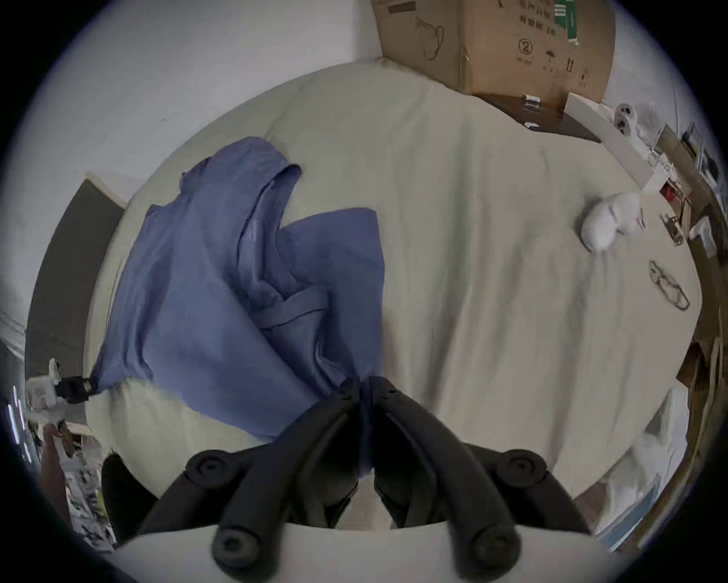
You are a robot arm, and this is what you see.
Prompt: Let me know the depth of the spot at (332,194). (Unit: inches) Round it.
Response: 8 in

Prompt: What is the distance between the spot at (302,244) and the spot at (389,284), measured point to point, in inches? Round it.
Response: 3 in

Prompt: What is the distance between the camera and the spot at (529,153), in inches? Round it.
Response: 7 in

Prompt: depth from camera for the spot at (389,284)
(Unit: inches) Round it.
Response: 6 in

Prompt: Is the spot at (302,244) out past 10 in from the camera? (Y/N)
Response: N

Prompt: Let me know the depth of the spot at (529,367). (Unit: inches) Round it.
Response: 5 in

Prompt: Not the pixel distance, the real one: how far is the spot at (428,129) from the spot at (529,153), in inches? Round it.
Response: 5 in

